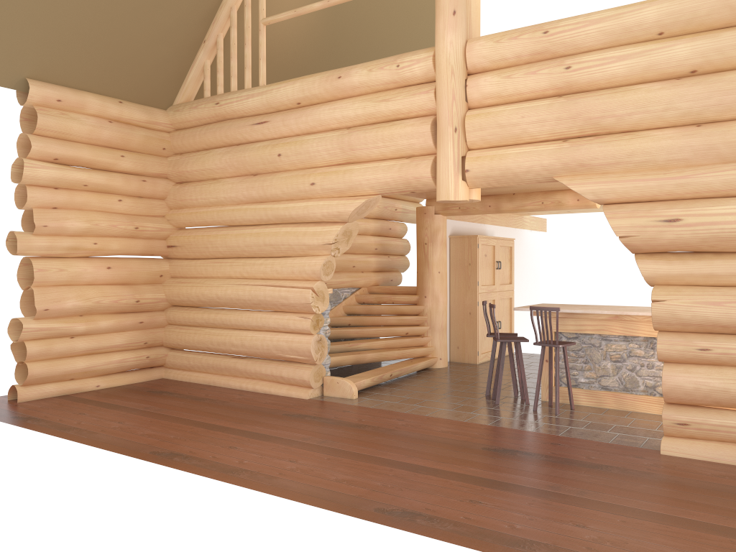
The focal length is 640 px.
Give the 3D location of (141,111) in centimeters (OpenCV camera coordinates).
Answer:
(-355, -258, 1001)

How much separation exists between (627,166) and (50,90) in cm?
752

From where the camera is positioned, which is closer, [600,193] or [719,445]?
[719,445]

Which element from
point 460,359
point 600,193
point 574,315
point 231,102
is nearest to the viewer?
point 600,193

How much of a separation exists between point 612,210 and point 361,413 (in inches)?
149

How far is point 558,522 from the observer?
14.9 ft

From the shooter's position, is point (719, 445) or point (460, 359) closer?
point (719, 445)

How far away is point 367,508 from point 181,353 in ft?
21.0

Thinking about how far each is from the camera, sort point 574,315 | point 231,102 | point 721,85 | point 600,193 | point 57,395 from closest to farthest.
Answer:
point 721,85, point 600,193, point 574,315, point 57,395, point 231,102

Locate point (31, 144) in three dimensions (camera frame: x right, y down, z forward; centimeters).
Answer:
(-470, -184, 890)

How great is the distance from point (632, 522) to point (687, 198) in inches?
129

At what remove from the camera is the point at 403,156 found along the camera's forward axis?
26.4ft

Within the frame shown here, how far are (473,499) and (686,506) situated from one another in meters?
1.60

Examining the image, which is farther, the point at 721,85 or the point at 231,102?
the point at 231,102

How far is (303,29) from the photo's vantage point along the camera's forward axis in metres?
11.3

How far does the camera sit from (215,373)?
32.5 ft

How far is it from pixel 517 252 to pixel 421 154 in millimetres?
7833

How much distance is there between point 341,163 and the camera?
8594 mm

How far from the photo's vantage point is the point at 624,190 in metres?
6.46

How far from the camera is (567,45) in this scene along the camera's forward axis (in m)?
6.81

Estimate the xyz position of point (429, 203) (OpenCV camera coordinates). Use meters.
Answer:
(1.10, -1.30, 11.44)

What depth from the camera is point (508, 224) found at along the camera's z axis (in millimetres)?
14603

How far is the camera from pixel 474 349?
11.9 meters
